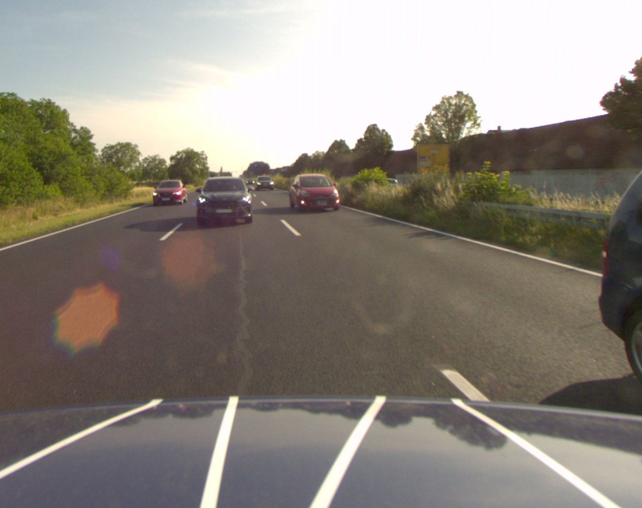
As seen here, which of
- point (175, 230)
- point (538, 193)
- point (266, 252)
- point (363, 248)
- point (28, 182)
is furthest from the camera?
point (28, 182)

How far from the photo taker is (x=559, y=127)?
135ft

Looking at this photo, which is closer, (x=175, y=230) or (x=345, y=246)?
(x=345, y=246)

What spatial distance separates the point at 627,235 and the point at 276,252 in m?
6.52

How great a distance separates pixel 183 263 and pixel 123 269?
1.16 meters

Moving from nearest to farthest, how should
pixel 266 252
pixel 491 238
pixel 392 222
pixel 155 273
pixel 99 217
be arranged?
pixel 491 238, pixel 155 273, pixel 266 252, pixel 392 222, pixel 99 217

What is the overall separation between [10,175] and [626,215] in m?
26.1

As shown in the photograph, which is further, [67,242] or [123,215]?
[123,215]

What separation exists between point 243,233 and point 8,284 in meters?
6.68

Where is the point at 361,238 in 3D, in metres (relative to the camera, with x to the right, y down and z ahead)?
(0.90, -0.43, 11.58)

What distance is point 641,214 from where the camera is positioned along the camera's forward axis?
3.88 m

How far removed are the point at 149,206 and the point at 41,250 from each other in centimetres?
1505

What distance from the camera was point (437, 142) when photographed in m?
51.6

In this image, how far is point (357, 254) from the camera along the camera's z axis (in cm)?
936

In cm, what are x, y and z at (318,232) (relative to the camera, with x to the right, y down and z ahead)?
(-18, -64, 1268)

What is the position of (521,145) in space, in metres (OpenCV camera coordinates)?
(18.23, -10.53, 44.43)

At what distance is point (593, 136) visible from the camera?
119ft

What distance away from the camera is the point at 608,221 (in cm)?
372

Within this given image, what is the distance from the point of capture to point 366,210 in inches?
768

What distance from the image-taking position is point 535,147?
1659 inches

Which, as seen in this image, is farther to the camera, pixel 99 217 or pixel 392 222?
pixel 99 217

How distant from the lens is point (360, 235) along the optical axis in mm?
11998

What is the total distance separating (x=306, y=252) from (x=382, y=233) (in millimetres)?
3578
